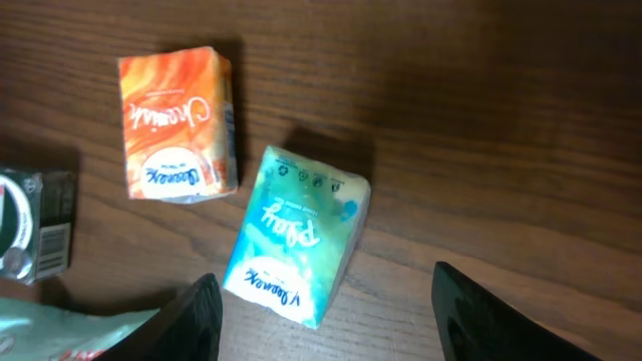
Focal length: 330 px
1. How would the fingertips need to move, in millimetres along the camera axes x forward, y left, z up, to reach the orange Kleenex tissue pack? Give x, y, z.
63, 69, 81
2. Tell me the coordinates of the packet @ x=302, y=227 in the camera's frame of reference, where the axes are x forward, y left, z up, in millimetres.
146, 7, -21
